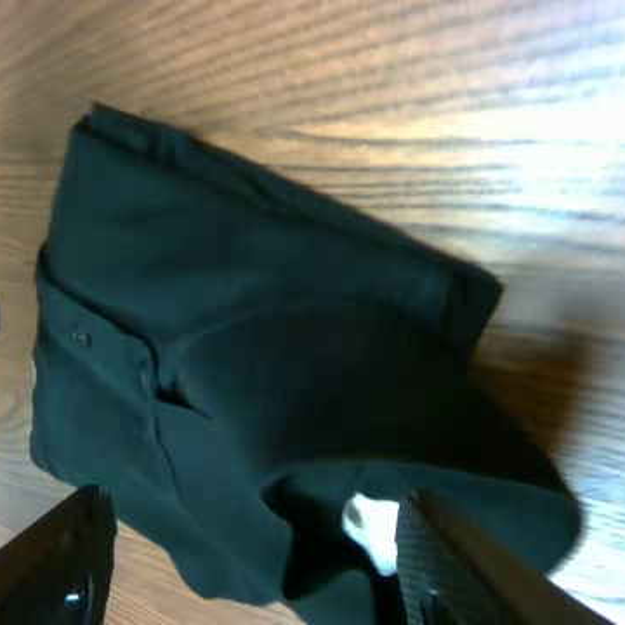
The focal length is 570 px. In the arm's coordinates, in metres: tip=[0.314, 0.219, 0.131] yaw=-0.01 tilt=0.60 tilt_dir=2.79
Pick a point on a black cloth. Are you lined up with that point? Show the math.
Black cloth: at (261, 328)
Where the gripper would land, going straight down: (454, 338)
Gap right in the image ≈ -0.057 m
Gap up in the image ≈ 0.003 m
Image right, in the arm's axes = (cos(yaw), sin(yaw)) = (cos(-0.01), sin(-0.01)) = (1.000, -0.010)
Image up, in the arm's axes = (-sin(yaw), cos(yaw)) = (0.010, 1.000)
Move = gap right × image right + gap up × image up = -0.057 × (1.000, -0.010) + 0.003 × (0.010, 1.000) = (-0.057, 0.004) m
Goal = tip + move = (0.314, 0.219) + (-0.057, 0.004) = (0.257, 0.223) m
Distance to move = √((-0.057)² + 0.004²) = 0.057 m
Lined up (within 0.02 m)? 0.057 ≥ 0.02, so no
